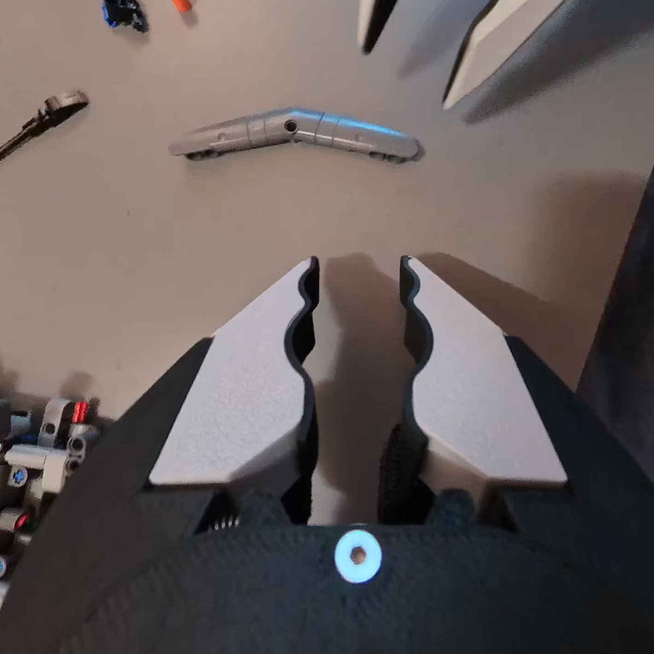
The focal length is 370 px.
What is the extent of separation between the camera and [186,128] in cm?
18.0

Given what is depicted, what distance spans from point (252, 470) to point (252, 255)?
0.387 ft

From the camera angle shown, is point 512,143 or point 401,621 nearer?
point 401,621

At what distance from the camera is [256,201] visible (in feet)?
0.560

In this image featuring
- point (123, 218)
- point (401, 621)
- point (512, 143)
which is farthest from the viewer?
point (123, 218)

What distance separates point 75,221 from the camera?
0.608 ft

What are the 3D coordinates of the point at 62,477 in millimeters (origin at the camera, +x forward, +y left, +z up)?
(154, 98, -55)

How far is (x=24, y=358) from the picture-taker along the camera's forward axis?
0.183 metres

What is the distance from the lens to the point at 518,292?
0.147 metres

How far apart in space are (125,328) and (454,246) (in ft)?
0.493

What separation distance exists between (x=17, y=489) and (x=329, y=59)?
8.99 inches

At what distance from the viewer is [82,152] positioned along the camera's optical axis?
188 mm

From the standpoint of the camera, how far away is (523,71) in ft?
0.502

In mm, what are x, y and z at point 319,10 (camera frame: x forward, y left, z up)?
(173, 3, 157)

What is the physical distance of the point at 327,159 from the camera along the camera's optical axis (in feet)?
0.545

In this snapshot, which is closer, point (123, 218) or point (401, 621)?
point (401, 621)

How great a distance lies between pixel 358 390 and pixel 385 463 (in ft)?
0.100

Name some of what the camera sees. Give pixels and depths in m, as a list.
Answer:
- curved grey plastic panel (295, 134): 0.164 m
- beige table (206, 264): 0.172 m
